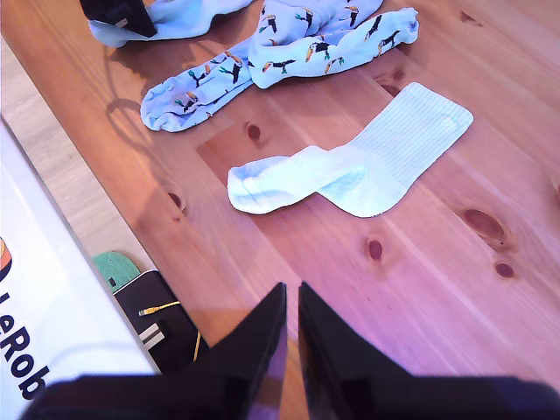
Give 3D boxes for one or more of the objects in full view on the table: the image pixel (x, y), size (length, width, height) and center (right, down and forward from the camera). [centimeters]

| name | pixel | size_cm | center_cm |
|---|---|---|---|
| white sock | [367, 176] | [21.8, 8.9, 3.1] | [6.8, -4.0, 34.2] |

